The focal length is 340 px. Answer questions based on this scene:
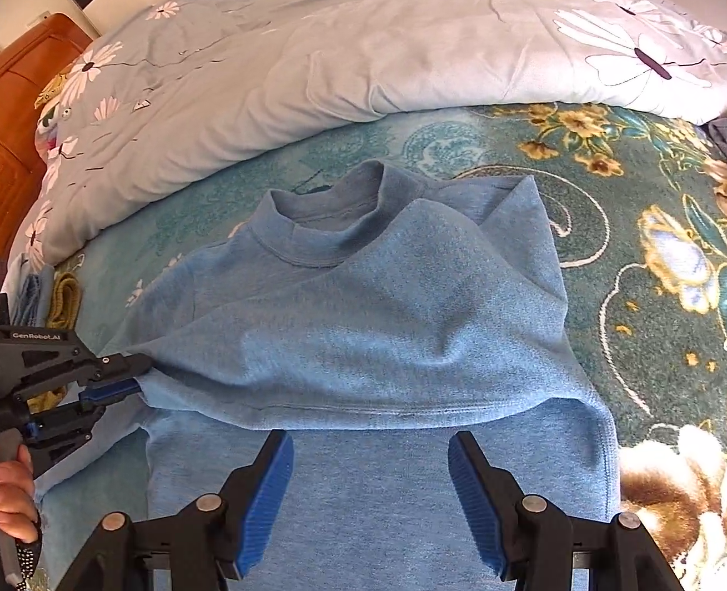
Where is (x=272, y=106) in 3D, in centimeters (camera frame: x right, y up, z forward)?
(-9.3, 20.1, 30.9)

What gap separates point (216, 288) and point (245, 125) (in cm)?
18.5

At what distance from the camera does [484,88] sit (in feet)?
0.865

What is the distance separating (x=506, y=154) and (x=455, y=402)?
212mm

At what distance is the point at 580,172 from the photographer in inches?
8.89

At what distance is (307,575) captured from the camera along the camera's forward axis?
0.480ft

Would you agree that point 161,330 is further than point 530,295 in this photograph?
Yes

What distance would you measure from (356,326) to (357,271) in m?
0.031

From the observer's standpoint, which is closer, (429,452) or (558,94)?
(429,452)

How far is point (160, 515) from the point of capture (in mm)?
183

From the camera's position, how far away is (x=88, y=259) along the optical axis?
40.3cm

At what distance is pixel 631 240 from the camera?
188 millimetres

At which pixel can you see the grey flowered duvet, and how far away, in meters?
[361, 55], 0.303 meters

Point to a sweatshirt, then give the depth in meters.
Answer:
(372, 311), 0.173 meters

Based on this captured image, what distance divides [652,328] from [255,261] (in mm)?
294

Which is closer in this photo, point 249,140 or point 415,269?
point 415,269

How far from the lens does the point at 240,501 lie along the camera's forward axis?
7.0 centimetres

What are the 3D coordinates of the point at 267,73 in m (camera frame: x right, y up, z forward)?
(-0.115, 0.277, 0.340)

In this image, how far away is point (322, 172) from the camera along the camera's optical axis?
299mm
